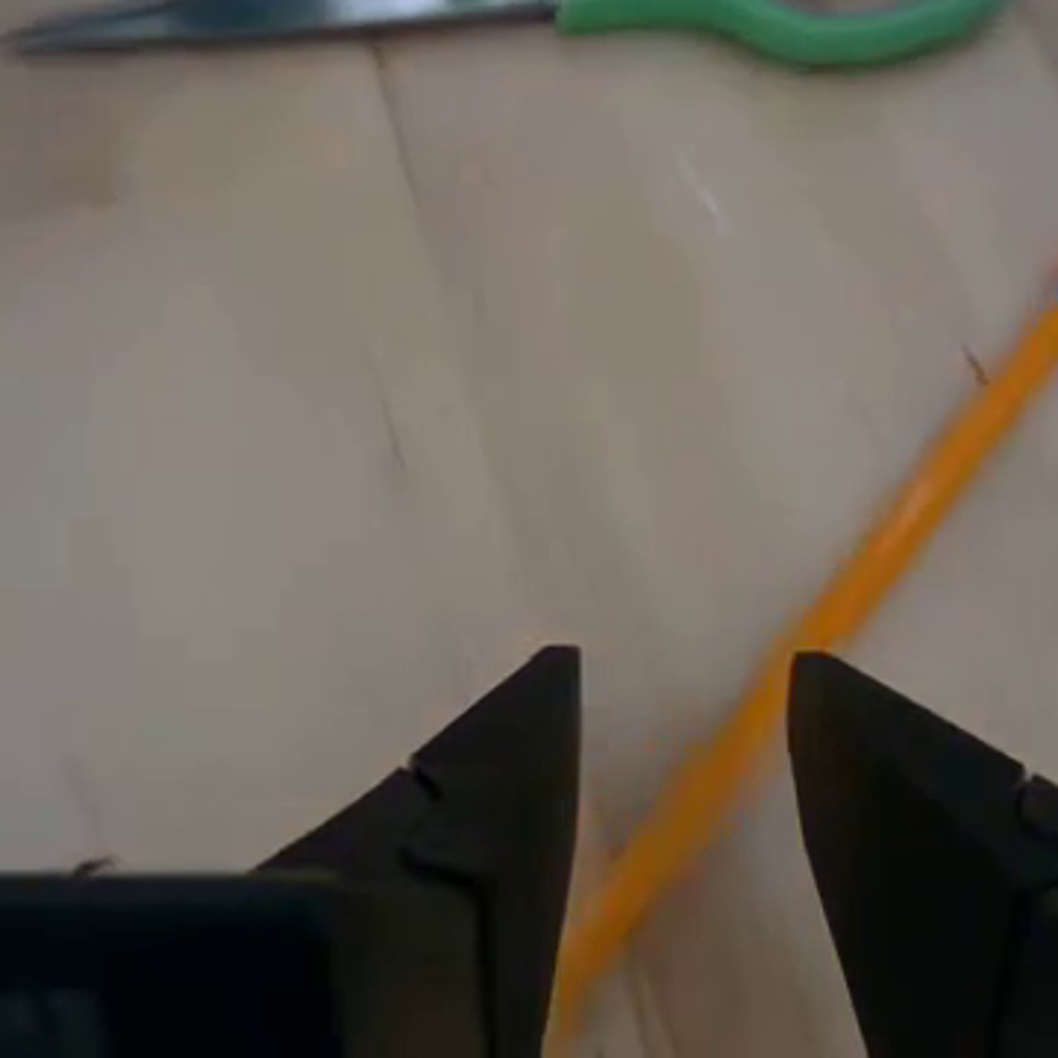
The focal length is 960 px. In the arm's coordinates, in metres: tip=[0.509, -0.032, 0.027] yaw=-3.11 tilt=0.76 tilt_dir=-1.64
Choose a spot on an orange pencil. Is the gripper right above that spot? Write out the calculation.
Orange pencil: pixel (959, 442)
Where the gripper would land: (665, 753)
Gap right in the picture ≈ 0.050 m
Gap up in the picture ≈ 0.051 m
Picture right, in the arm's axes = (cos(yaw), sin(yaw)) = (cos(-3.11), sin(-3.11)) = (-1.000, -0.032)
Picture up, in the arm's axes = (-sin(yaw), cos(yaw)) = (0.032, -1.000)
Move = gap right * picture right + gap up * picture up = 0.050 * (-1.000, -0.032) + 0.051 * (0.032, -1.000) = (-0.048, -0.053) m
Goal = tip + move = (0.509, -0.032) + (-0.048, -0.053) = (0.461, -0.085) m
Distance to move = sqrt((-0.048)^2 + (-0.053)^2) = 0.072 m
Lined up (within 0.02 m)? 0.072 >= 0.02, so no
